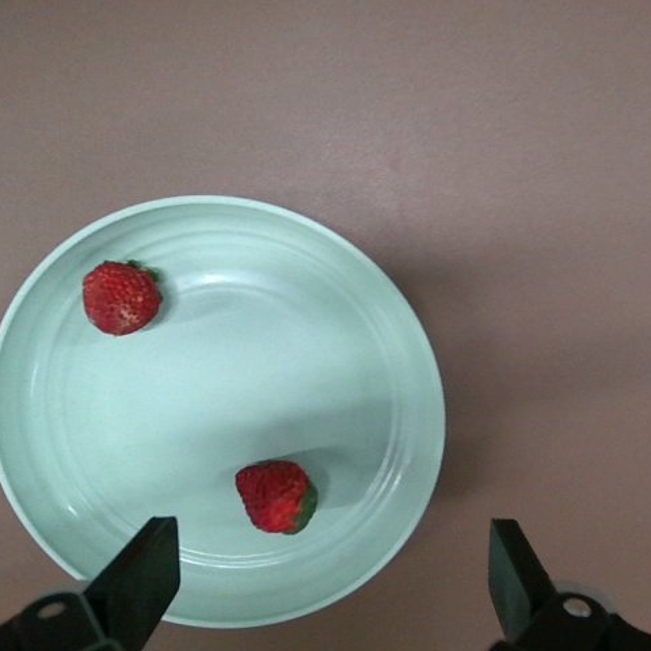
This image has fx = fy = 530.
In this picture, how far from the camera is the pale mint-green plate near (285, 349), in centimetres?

23.8 centimetres

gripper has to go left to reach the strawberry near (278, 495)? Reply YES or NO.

YES

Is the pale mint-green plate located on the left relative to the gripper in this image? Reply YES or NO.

YES

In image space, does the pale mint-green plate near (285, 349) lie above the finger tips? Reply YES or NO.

YES

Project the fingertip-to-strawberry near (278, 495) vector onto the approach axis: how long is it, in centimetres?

6.7 centimetres

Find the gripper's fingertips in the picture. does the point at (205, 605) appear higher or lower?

Lower

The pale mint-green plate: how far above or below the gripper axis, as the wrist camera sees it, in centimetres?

Up 4.8 centimetres

